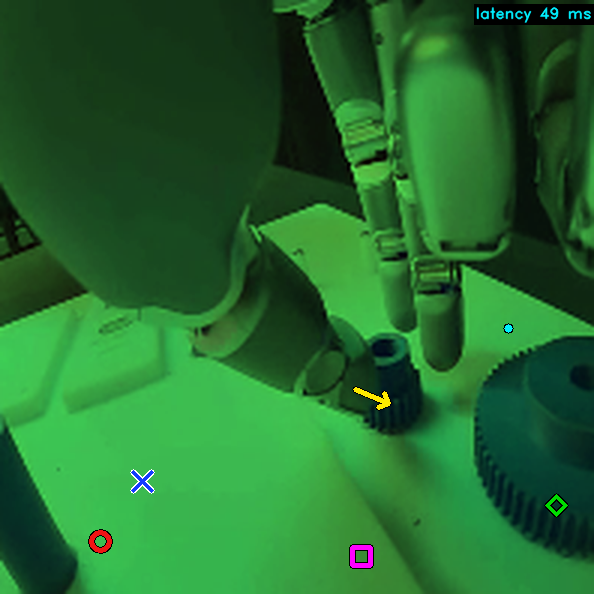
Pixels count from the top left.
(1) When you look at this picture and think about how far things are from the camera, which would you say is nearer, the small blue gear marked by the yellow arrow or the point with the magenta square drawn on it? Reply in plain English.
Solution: Looks like the point with the magenta square drawn on it.
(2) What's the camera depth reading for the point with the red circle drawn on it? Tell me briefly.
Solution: Estimated at 9.9 cm.
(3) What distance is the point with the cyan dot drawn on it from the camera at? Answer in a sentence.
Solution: The depth is 15.5 cm.
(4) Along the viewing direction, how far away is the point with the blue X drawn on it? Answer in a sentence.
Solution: Its depth is about 12.2 cm.
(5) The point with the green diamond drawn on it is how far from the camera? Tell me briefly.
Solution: 7.7 cm, roughly.
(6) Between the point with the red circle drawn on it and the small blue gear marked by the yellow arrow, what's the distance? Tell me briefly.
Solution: 9.0 cm or so.
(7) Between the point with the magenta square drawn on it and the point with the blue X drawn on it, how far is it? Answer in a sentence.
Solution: I'd say 7.5 cm.
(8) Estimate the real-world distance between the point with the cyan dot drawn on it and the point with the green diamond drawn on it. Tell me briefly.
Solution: Somewhere around 8.7 cm.
